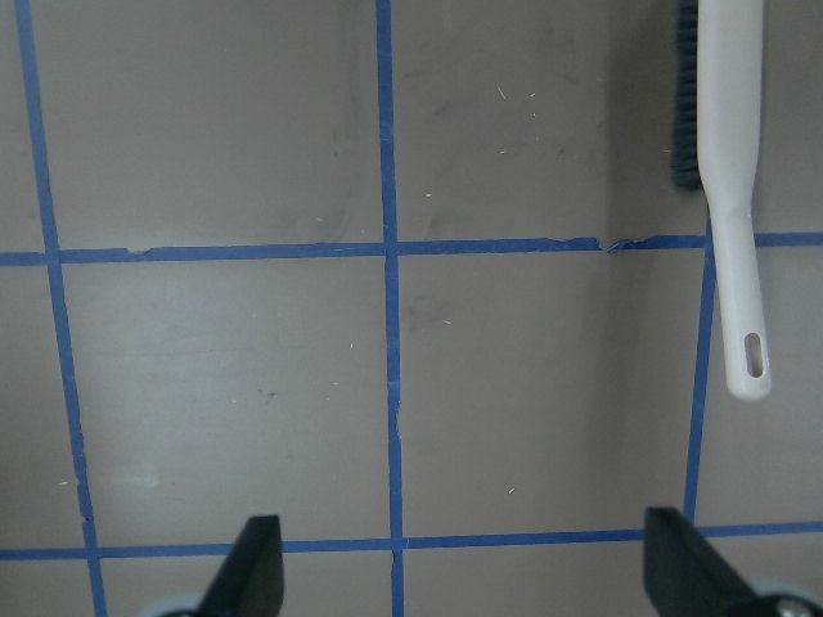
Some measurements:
**How far apart are the jaw tips and the brush at pixel <715, 134> (inches)?**
12.6

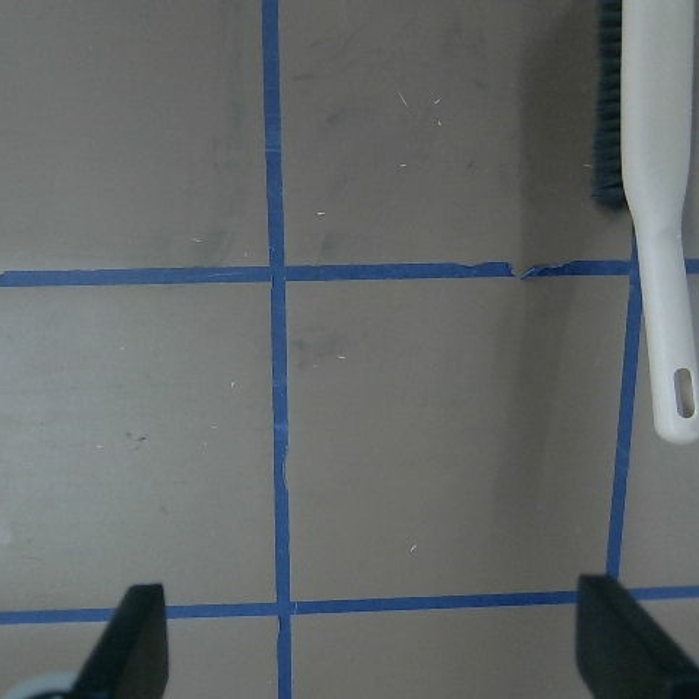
**How far apart are the jaw tips and the brush at pixel <644, 35> (inches)?**
13.6

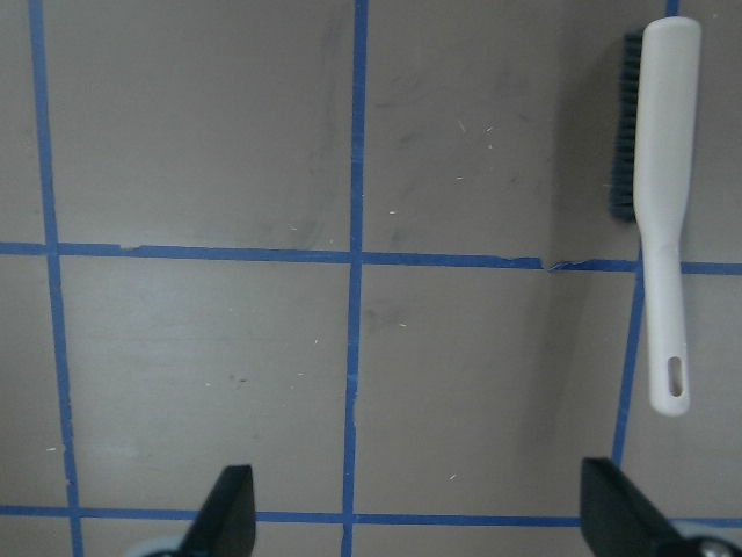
**How far apart are the jaw tips and the brush at pixel <653, 163> (inches)?**
12.3

